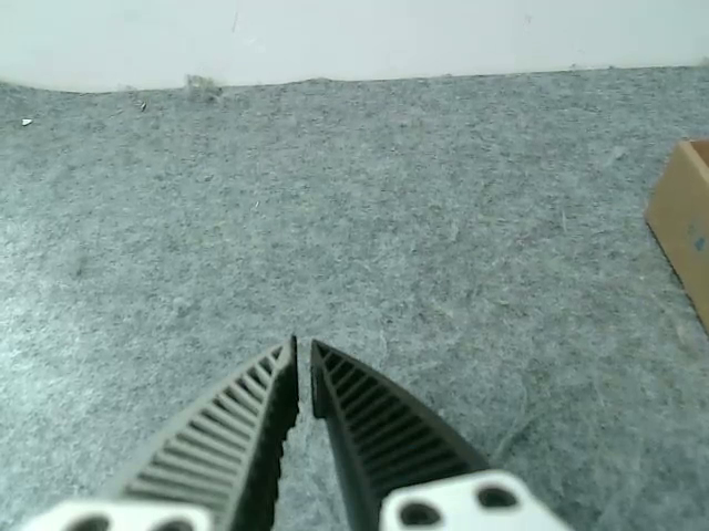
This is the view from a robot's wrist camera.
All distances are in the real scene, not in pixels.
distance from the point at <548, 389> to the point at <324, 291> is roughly 11.5 centimetres
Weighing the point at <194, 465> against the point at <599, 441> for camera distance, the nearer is the point at <194, 465>.
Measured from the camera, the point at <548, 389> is 21.4 centimetres away.
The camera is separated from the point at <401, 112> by 36.3 centimetres.
